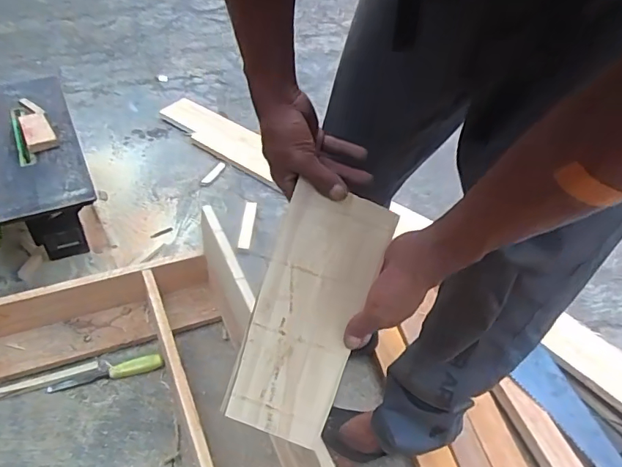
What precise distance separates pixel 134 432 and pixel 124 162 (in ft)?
2.693

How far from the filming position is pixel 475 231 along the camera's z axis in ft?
1.396

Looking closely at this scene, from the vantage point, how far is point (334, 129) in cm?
62.1

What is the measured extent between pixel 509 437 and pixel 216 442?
523 mm

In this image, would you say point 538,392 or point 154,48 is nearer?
point 538,392

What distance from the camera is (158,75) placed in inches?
68.99

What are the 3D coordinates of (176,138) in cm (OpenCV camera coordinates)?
(-43.0, -29.1, 147.1)

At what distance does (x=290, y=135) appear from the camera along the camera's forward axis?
528mm

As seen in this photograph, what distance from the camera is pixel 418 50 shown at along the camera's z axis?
56.0cm

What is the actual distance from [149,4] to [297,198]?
197.8cm

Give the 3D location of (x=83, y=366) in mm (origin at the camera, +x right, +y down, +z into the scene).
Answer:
(-460, 266, 861)

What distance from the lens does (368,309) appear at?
49.6 centimetres

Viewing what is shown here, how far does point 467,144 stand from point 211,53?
1.528 m

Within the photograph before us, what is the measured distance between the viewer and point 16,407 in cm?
77.5

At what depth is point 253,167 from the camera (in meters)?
1.374

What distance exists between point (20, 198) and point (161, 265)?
29.9 cm

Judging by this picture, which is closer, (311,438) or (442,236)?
(442,236)

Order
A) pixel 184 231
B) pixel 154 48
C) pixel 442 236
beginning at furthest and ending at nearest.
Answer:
pixel 154 48 > pixel 184 231 > pixel 442 236

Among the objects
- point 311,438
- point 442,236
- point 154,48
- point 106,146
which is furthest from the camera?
point 154,48

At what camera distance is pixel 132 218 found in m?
1.187

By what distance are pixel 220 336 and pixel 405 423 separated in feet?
1.418

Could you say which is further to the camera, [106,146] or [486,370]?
[106,146]

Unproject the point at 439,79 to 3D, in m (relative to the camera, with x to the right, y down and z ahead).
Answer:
(0.141, -0.174, 0.609)
